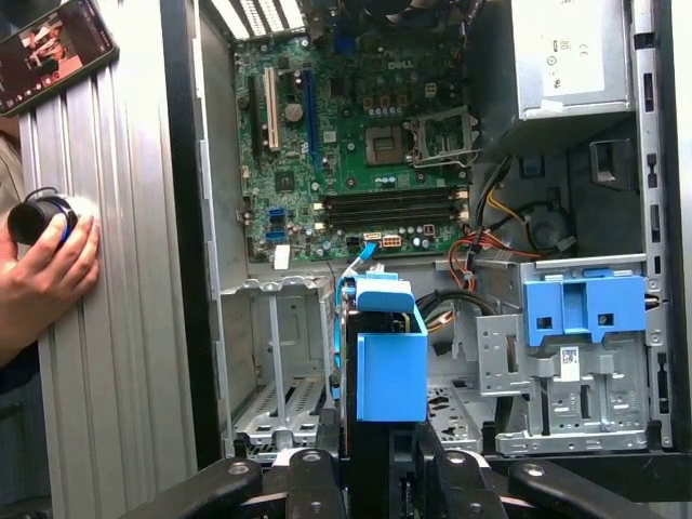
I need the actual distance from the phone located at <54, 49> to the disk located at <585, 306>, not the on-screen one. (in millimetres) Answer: 610
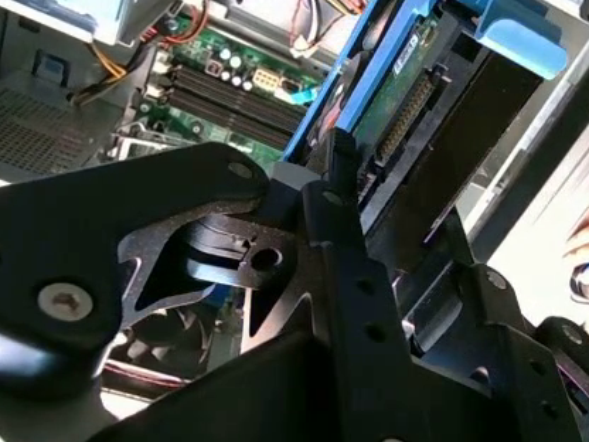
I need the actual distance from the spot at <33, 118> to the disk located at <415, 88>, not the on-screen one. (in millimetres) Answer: 349
